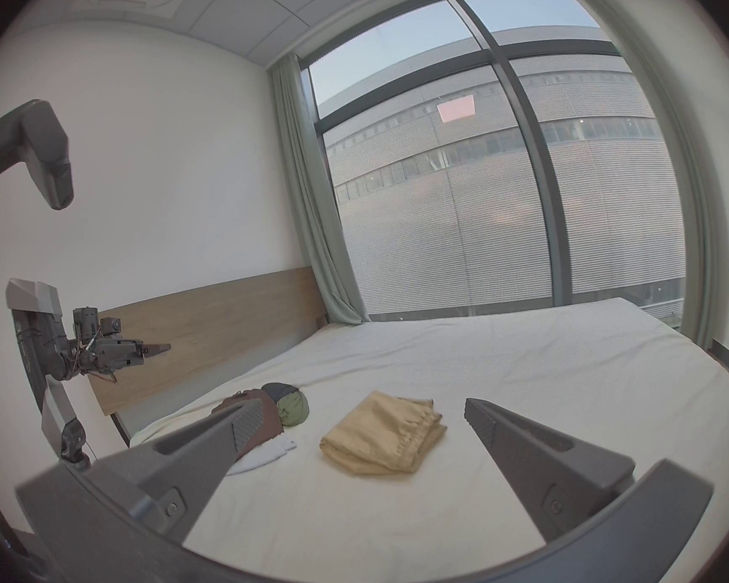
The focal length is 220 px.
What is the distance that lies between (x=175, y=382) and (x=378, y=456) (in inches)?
36.92

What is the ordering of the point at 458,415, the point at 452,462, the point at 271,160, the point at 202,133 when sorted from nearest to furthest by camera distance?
the point at 452,462
the point at 458,415
the point at 202,133
the point at 271,160

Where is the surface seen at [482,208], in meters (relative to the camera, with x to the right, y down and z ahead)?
(0.716, -0.503, 1.177)

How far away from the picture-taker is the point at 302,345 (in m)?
1.255

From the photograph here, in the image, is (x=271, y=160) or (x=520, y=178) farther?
(x=271, y=160)

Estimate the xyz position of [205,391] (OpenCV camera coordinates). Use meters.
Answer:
(-0.765, 0.480, 0.845)

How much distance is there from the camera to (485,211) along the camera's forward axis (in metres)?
1.174

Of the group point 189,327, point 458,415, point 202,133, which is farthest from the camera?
point 202,133

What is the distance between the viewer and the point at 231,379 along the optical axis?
941mm

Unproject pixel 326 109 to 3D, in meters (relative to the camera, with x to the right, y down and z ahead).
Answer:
(-0.308, -1.504, 1.475)

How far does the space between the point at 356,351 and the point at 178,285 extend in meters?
0.936

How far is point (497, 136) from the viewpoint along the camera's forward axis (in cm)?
103.0

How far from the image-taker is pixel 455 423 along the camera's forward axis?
1.532ft

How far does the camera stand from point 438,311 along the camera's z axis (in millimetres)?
1401

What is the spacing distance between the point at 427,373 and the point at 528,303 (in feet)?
2.994

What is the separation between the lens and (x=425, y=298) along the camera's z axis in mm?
1427

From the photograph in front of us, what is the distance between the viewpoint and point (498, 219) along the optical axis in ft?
3.772

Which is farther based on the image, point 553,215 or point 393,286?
point 393,286

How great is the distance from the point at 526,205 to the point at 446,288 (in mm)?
712

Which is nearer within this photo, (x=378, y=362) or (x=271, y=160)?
(x=378, y=362)

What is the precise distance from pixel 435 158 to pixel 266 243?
1.239 meters

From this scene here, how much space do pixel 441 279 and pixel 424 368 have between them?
2.470 ft

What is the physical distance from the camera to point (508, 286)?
1.190 m
